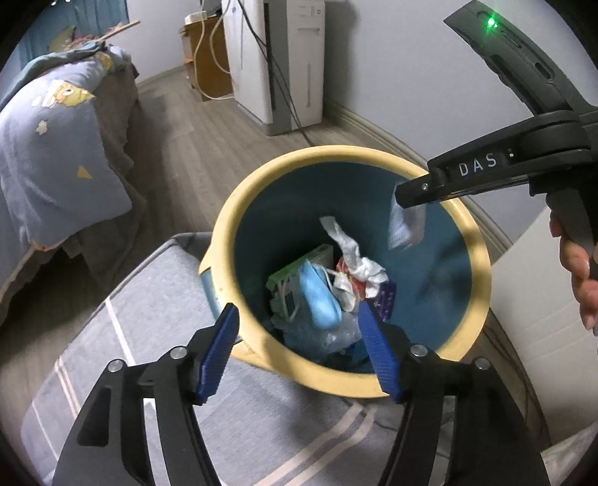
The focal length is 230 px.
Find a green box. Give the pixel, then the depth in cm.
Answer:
(296, 268), 32.0 cm

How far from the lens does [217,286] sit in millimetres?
161

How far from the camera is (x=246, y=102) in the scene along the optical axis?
80.0 cm

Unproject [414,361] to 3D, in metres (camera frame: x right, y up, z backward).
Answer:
(0.040, -0.041, -0.067)

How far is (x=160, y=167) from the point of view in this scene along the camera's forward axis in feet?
2.30

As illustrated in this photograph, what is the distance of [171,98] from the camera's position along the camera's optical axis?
1.21 m

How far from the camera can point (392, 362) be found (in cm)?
6.9

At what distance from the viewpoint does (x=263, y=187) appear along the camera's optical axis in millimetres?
234

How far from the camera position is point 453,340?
0.14 meters

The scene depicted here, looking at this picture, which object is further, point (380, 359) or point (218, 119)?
point (218, 119)

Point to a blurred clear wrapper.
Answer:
(406, 223)

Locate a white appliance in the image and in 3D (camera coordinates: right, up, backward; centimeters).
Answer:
[285,61], at (-4.4, 56.3, -56.5)

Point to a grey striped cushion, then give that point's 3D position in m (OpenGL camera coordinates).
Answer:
[155,319], at (-0.132, -0.069, -0.177)

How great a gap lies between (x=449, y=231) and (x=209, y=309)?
0.841 ft

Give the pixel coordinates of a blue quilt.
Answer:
[54, 148]

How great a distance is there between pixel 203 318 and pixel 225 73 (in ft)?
4.30

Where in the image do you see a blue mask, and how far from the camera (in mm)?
[318, 296], 281 mm

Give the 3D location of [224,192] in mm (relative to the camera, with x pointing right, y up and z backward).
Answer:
(-202, 139, -607)

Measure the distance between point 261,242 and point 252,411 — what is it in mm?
181

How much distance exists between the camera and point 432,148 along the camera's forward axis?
53.2 centimetres

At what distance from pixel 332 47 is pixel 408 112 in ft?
1.25

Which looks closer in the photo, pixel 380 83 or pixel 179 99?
pixel 380 83

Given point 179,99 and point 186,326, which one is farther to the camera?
point 179,99
